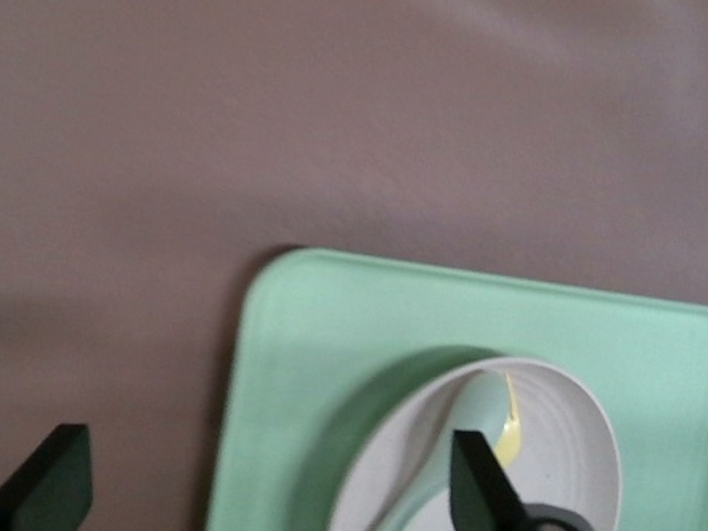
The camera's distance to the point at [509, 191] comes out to 35.8 cm.
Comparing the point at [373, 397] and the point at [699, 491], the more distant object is the point at [699, 491].
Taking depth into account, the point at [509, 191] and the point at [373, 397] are 13.8 cm apart.
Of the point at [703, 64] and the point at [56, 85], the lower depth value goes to the point at [56, 85].
